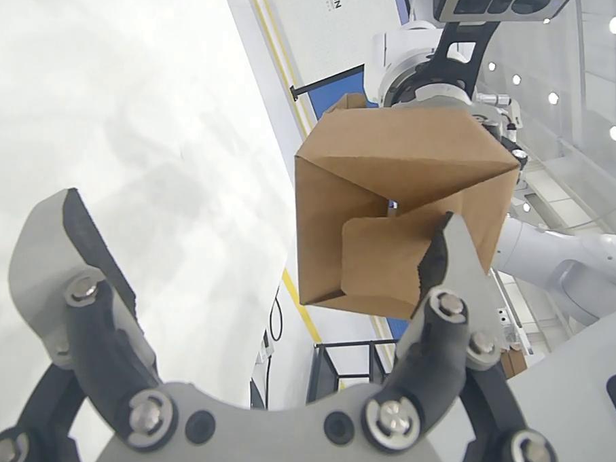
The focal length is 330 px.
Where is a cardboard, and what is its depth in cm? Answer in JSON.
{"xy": [433, 162], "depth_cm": 11.7}
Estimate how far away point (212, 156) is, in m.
0.46
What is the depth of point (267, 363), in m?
1.66
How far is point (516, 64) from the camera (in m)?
5.43
